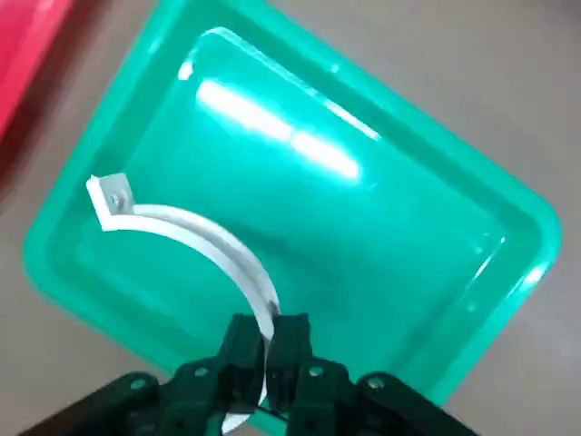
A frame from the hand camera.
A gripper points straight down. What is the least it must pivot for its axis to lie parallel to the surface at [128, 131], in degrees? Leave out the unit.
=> 28
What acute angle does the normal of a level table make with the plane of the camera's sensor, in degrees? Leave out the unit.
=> 83
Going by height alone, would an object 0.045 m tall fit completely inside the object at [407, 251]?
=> No
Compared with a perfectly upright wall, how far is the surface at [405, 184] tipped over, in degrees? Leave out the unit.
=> 90
